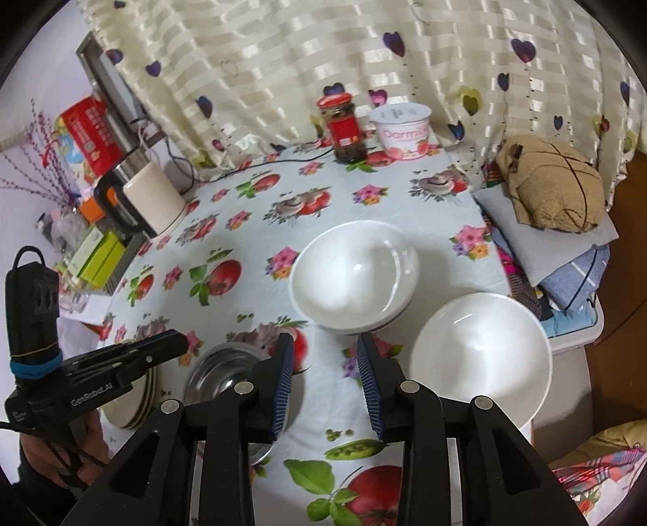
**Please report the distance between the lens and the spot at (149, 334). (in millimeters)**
Looks like 346 mm.

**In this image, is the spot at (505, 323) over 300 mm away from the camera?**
no

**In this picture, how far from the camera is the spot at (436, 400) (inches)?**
Roughly 2.7 in.

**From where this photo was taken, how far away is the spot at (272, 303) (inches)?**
The camera is 11.9 in from the spot at (272, 303).

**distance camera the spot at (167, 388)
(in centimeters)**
It's 27.1 cm away.

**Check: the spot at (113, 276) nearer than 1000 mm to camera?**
yes

